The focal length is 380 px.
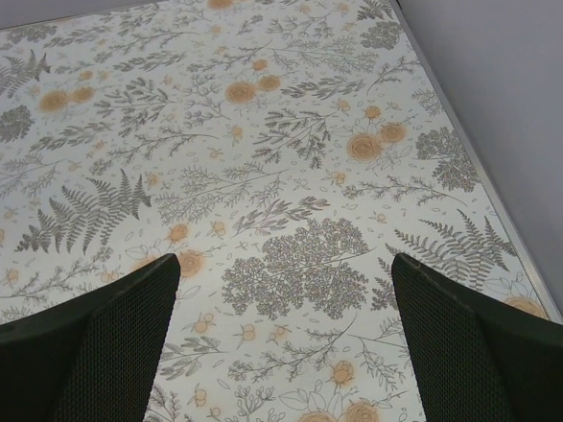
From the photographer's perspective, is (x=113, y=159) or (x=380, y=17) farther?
(x=380, y=17)

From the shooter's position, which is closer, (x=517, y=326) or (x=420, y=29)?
(x=517, y=326)

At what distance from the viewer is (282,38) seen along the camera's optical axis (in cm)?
54.2

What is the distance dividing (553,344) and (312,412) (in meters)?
0.301

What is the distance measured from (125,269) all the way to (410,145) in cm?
34.6

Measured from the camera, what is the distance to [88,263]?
404mm

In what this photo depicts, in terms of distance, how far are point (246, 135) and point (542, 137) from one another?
1.027 ft

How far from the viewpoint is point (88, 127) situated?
496 millimetres

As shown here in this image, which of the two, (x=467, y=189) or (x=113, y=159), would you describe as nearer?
(x=467, y=189)

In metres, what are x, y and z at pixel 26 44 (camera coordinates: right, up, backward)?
(-0.395, 0.258, -0.587)

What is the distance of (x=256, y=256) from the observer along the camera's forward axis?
391mm

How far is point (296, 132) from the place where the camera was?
461 mm

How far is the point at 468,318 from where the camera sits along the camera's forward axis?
86 millimetres

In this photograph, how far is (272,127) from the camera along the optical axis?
0.468m

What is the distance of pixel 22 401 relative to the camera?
0.064 meters

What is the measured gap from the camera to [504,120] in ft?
1.284

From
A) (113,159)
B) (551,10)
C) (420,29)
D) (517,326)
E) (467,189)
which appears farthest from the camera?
(420,29)

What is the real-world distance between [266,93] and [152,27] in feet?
0.771

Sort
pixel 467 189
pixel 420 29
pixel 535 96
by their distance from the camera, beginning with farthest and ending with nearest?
pixel 420 29
pixel 467 189
pixel 535 96

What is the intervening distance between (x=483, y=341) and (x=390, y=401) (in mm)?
280

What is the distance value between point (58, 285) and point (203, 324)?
6.49 inches

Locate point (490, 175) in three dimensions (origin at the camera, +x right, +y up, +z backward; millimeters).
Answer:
(239, 41, -424)

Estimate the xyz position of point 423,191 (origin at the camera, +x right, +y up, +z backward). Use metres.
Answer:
(0.155, 0.021, -0.408)
